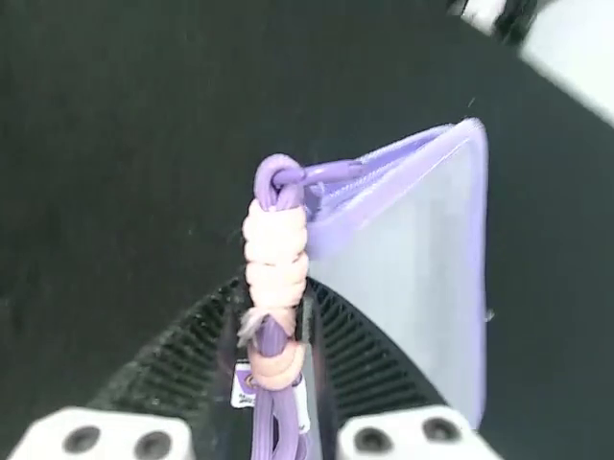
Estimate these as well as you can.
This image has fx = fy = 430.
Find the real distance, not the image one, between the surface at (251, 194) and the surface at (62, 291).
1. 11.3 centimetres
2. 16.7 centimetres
1. 11.3 centimetres
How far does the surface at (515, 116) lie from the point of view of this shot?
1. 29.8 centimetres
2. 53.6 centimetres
1. 29.8 centimetres
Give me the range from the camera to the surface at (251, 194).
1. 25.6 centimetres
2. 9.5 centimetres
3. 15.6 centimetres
1. 25.6 centimetres
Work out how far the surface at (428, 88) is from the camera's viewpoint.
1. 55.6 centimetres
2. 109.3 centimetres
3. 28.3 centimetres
3. 28.3 centimetres
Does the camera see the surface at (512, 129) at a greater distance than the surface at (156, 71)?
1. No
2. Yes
2. Yes
